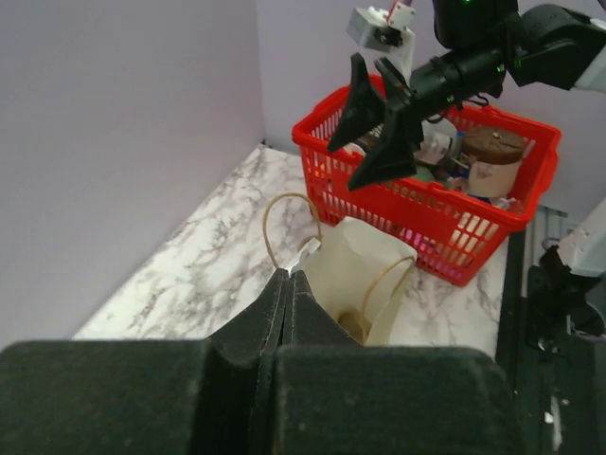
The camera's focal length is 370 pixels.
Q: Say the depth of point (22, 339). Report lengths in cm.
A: 59.0 centimeters
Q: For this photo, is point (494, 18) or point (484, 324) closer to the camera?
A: point (494, 18)
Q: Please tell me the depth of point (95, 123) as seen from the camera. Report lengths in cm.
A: 58.5 centimeters
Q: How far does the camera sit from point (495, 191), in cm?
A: 76.6 centimeters
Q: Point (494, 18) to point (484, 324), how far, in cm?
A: 54.0 centimeters
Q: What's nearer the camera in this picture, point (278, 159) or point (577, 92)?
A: point (577, 92)
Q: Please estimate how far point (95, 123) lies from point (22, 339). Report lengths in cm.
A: 36.6 centimeters
